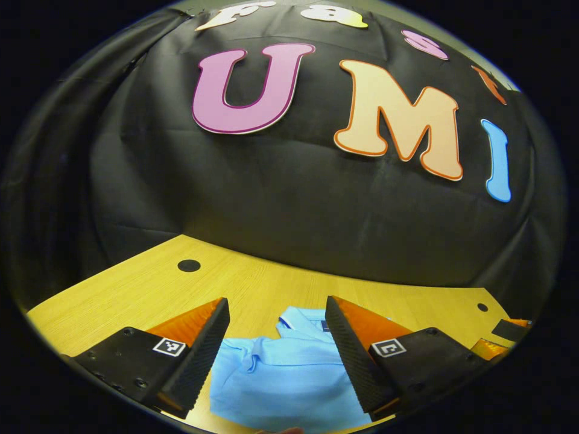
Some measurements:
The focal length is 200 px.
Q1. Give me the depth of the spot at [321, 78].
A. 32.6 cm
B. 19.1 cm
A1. A

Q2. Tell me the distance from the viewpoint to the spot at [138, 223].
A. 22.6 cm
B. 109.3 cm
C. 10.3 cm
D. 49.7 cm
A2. D

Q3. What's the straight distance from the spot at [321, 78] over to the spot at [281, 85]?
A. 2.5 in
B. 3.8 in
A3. B

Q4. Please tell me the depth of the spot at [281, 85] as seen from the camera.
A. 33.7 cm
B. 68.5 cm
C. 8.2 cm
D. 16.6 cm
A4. A

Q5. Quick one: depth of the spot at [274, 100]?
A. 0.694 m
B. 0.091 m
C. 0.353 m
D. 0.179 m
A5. C

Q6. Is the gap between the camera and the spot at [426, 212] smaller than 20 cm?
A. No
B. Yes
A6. A

